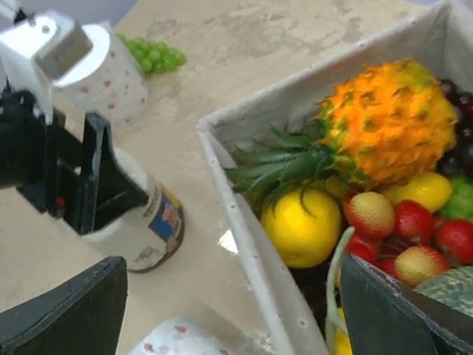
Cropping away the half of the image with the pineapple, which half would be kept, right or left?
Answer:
Left.
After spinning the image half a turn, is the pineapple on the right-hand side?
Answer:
No.
